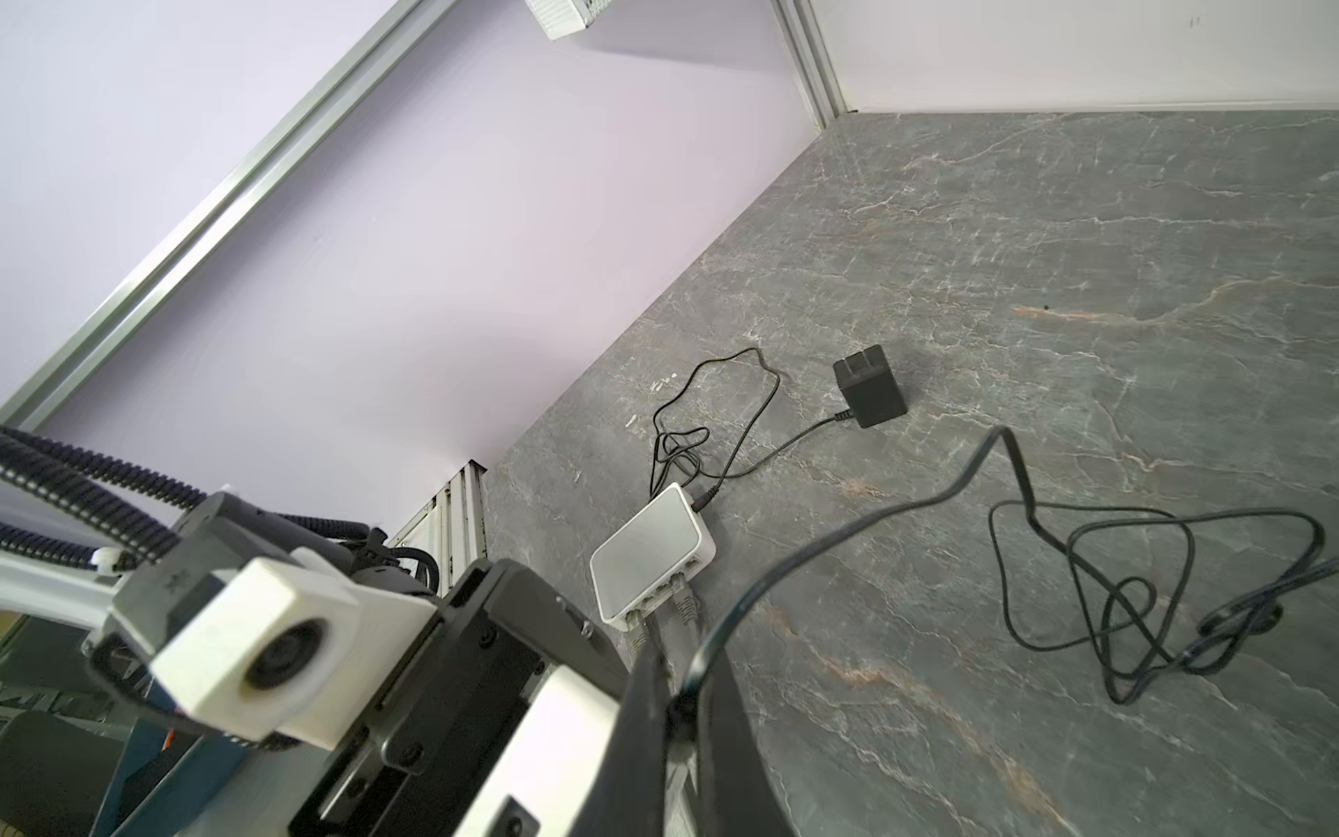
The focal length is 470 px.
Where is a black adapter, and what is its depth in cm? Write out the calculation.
Location: (867, 381)
Endpoints: (855, 353), (882, 420)
Size in pixels = √((882 − 855)² + (420 − 353)²) = 72 px
Actual size ≈ 5.4 cm
Depth = focal length × actual size / size in pixels = 470 × 5.4 / 72 = 35.2 cm
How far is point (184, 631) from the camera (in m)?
0.116
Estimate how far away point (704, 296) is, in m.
0.597
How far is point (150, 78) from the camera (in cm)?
42.3
